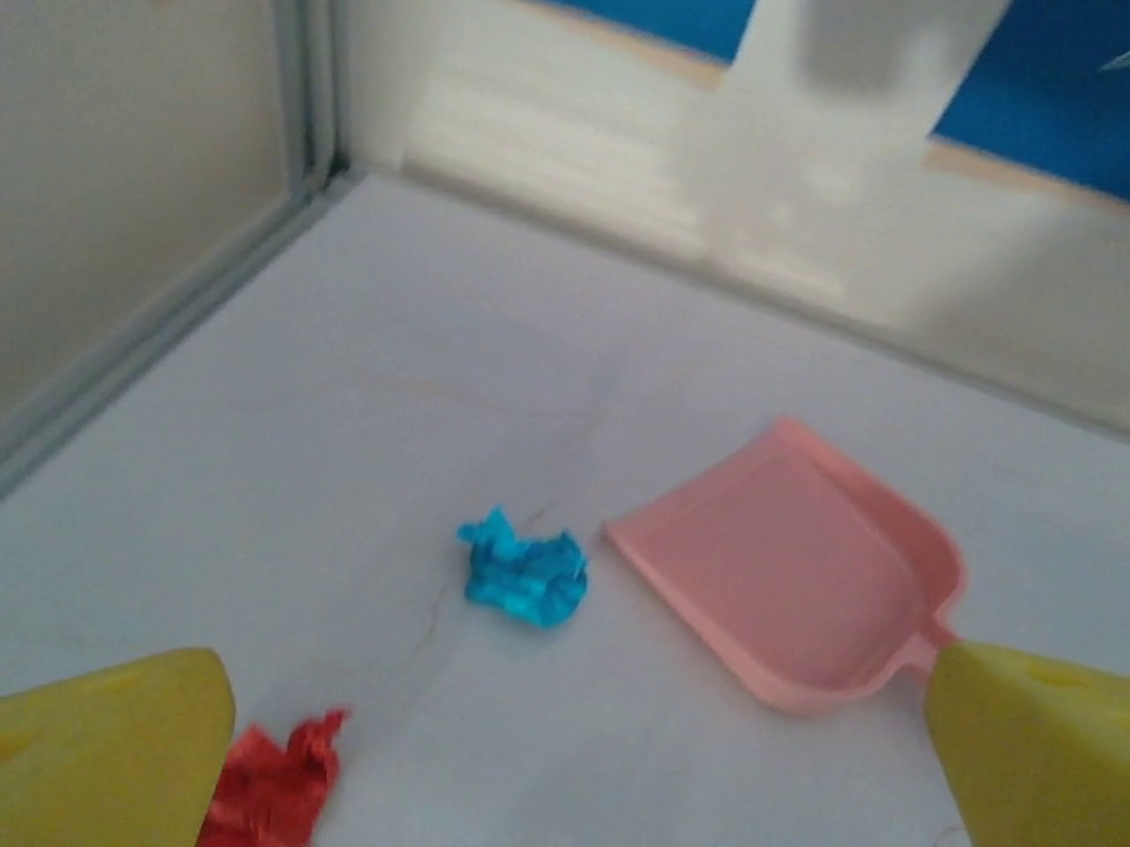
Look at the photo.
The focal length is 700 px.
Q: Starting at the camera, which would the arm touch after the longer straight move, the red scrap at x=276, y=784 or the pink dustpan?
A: the pink dustpan
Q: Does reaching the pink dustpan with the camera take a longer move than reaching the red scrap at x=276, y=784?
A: yes
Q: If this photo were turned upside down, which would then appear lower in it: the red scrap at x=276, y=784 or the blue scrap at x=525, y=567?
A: the blue scrap
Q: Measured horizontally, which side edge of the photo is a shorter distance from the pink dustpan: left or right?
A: right
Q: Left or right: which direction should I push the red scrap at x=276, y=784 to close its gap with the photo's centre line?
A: right
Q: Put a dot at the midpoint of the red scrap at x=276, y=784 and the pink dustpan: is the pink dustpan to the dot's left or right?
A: right
